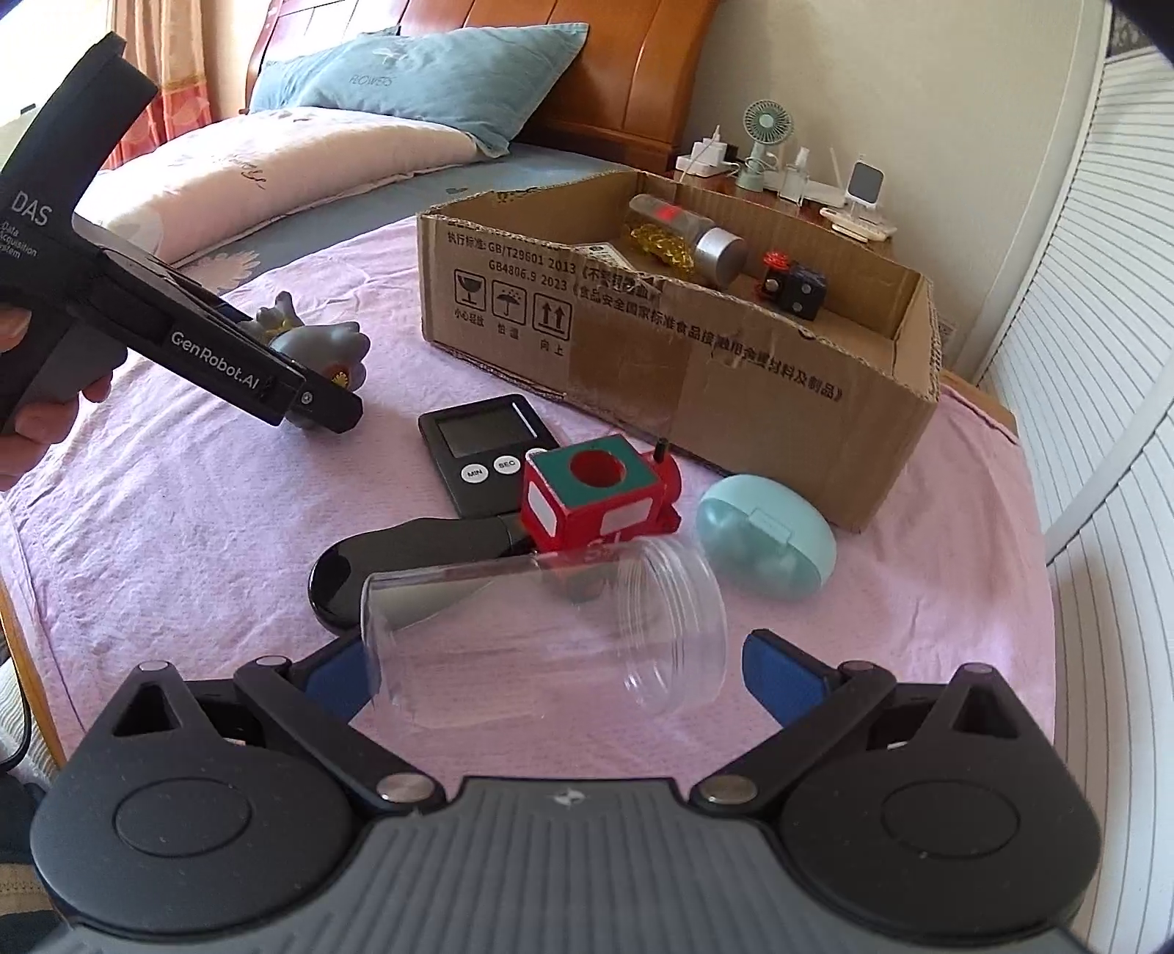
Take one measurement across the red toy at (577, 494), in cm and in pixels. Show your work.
Actual size ≈ 5.3 cm
Edges: (521, 504), (680, 477)
Apparent size = sqrt((680 - 521)^2 + (504 - 477)^2) = 161 px
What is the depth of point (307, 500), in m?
0.207
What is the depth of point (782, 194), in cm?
94.0
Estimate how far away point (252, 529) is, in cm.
19.3
